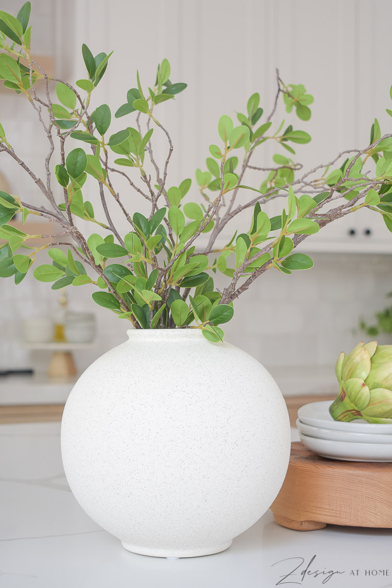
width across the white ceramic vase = 229 millimeters
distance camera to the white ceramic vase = 903 millimeters
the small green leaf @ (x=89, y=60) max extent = 38 millimeters
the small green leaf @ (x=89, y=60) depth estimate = 955 millimeters
